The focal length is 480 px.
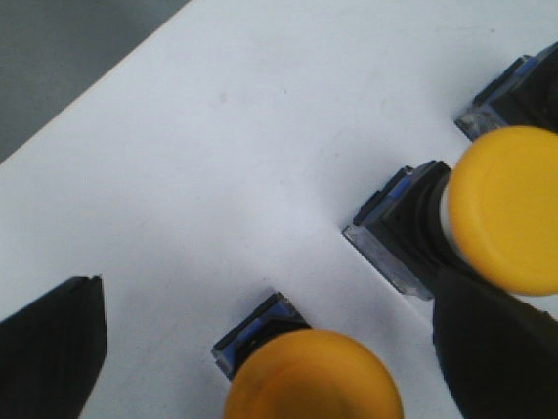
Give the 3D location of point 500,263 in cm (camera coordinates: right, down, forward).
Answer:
(4.8, 1.2, 10.6)

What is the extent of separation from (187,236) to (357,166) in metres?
0.069

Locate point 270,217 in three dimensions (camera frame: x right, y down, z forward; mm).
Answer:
(-3, 3, 177)

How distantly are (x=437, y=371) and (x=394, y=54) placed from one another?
121 mm

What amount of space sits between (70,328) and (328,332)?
52mm

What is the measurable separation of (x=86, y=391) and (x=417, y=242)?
0.300ft

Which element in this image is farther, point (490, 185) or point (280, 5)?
point (280, 5)

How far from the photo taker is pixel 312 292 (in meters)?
0.176

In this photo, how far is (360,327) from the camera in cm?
17.7

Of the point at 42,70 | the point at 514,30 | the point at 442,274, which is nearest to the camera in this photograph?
the point at 442,274

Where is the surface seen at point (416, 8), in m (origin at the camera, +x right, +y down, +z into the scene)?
(0.055, -0.081, 0.192)

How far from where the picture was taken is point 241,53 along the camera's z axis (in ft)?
0.596

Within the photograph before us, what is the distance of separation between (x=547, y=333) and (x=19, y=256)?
0.521ft

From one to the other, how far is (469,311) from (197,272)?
0.103 meters

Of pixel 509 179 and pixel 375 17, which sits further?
pixel 375 17

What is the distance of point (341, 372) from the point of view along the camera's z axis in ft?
0.331

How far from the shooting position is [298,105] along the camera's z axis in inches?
7.19

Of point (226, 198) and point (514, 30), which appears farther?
point (514, 30)

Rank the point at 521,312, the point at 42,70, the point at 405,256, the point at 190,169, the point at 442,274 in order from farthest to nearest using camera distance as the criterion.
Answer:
the point at 42,70 → the point at 190,169 → the point at 405,256 → the point at 442,274 → the point at 521,312

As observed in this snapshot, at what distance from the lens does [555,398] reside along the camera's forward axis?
0.070 meters

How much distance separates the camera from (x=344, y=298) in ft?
0.582

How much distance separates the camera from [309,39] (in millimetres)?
186

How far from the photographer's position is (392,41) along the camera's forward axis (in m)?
0.190
